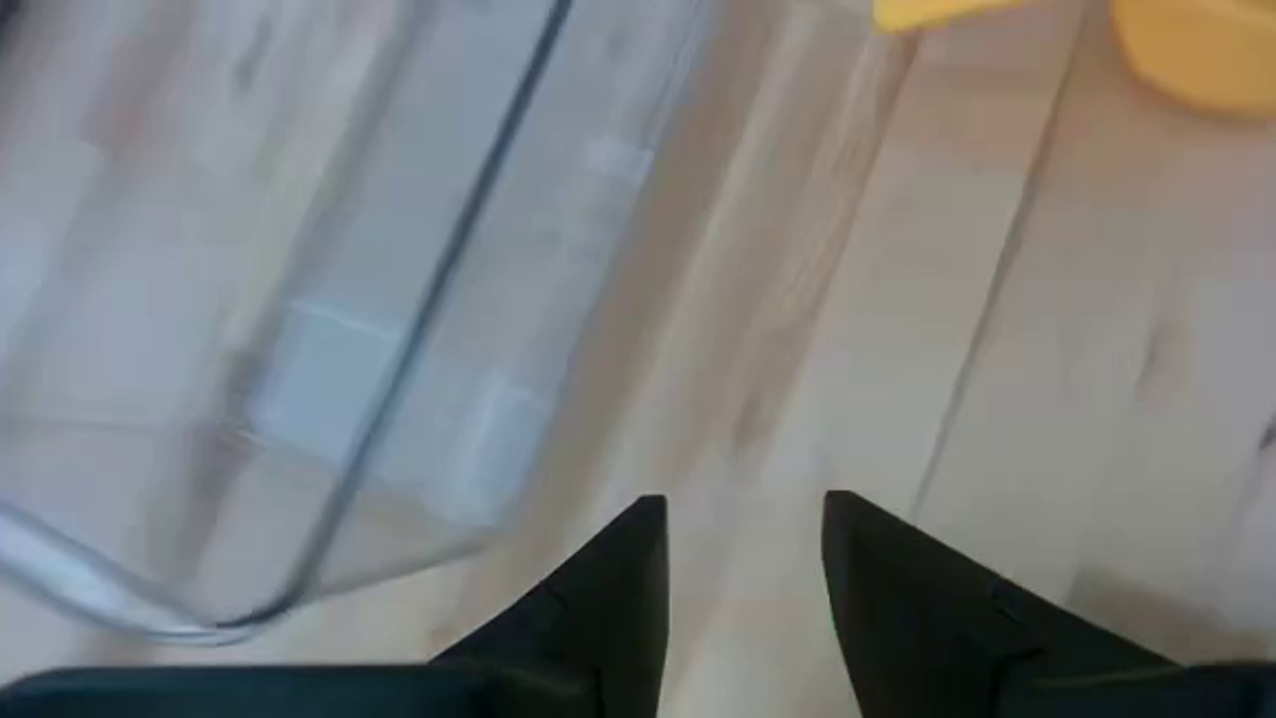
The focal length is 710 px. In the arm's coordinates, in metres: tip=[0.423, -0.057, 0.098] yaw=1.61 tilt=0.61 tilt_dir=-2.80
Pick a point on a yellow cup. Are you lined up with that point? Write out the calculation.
Yellow cup: at (1244, 55)
Going straight down, the gripper lands at: (788, 545)
Offset right in the image ≈ 0.119 m
Offset up in the image ≈ 0.114 m
Image right, in the arm's axes = (cos(yaw), sin(yaw)) = (cos(1.61), sin(1.61)) = (-0.039, 0.999)
Image up, in the arm's axes = (-sin(yaw), cos(yaw)) = (-0.999, -0.039)
Move = offset right · image right + offset up · image up = 0.119 · (-0.039, 0.999) + 0.114 · (-0.999, -0.039) = (-0.119, 0.114) m
New position = tip + move = (0.423, -0.057) + (-0.119, 0.114) = (0.304, 0.057) m
Length of the move = √((-0.119)² + 0.114²) = 0.165 m
Lined up (within 0.02 m)? 0.165 ≥ 0.02, so no
